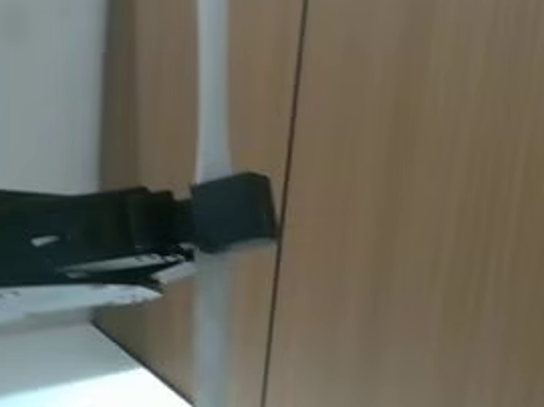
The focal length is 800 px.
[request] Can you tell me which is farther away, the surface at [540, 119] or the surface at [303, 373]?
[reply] surface at [303, 373]
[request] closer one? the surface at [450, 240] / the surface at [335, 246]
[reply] surface at [450, 240]
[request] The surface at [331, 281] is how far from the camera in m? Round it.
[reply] 0.61
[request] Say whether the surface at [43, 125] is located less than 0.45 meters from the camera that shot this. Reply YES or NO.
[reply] NO
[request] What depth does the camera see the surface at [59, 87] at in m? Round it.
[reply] 0.90
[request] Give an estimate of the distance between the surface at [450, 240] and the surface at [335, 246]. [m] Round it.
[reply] 0.11
